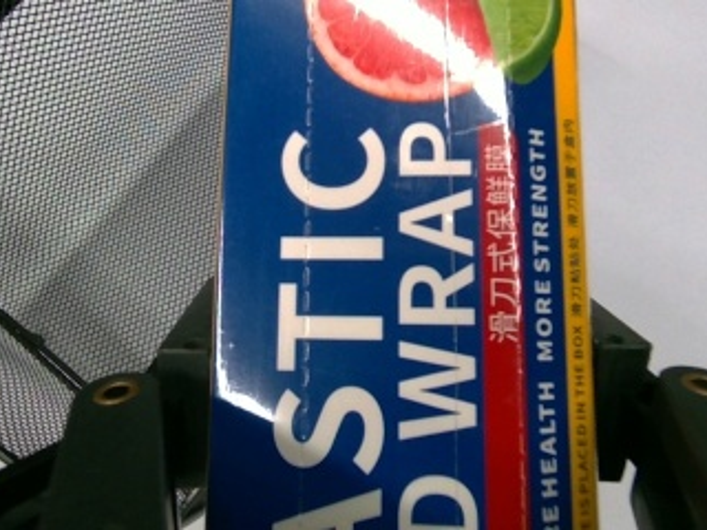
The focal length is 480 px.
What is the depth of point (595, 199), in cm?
26.5
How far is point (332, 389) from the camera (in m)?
0.06
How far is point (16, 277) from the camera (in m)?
0.29
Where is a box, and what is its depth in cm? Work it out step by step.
Location: (403, 367)
Edges: (219, 265), (584, 265)
Apparent span = 584 - 219 = 365 px
True span: about 4.4 cm
Distance from the camera = focal length * true span / apparent span = 480 * 4.4 / 365 = 5.8 cm
